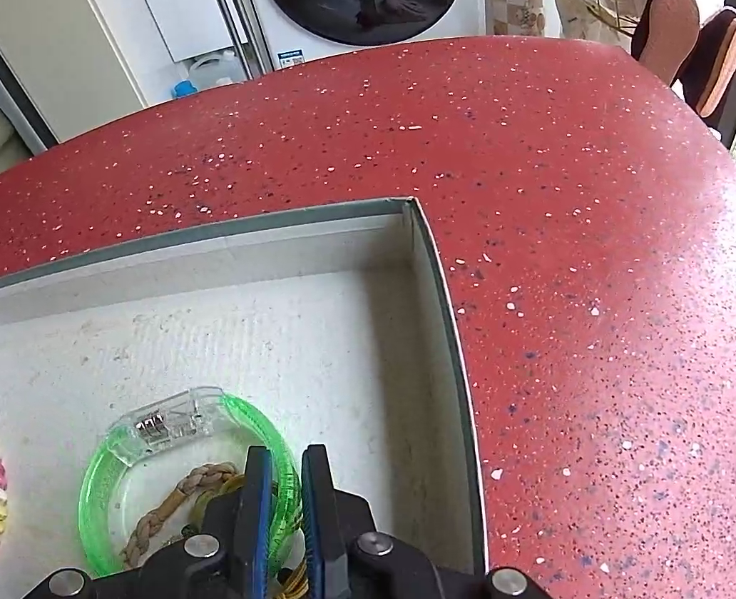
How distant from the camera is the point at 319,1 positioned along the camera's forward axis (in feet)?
2.999

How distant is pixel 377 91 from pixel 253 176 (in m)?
0.109

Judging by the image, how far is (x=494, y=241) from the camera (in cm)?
18.6

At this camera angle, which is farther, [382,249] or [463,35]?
[463,35]

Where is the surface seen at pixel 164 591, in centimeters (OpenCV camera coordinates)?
(-2.9, 4.5, 5.1)

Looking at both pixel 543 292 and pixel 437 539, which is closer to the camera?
pixel 437 539

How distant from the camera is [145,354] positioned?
0.163 metres

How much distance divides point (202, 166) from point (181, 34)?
3.421 feet

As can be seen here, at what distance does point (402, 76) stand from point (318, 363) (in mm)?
222

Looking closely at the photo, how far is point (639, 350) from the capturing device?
151 mm

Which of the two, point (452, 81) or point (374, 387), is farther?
point (452, 81)

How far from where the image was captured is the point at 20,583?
0.103 m

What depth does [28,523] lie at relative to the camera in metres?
0.119

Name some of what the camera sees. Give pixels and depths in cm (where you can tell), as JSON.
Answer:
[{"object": "tray", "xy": [165, 241], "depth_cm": 15.7}, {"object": "red table", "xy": [614, 291], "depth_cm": 16.8}, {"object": "clear green bangle", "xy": [108, 491]}, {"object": "braided cord bracelet", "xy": [165, 512]}]

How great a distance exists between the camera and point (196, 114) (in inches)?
11.19

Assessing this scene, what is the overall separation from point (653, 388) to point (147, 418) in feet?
0.613

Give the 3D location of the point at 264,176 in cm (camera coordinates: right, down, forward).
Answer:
(-5.3, -6.7, 22.7)

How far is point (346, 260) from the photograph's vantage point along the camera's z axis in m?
0.174
